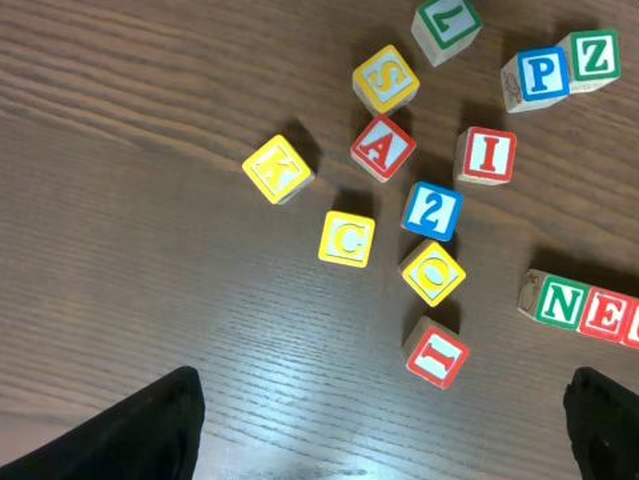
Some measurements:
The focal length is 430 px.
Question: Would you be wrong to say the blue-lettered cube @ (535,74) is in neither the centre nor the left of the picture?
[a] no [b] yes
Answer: a

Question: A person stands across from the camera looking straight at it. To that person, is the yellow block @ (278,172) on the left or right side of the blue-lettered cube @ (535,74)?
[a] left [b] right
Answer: b

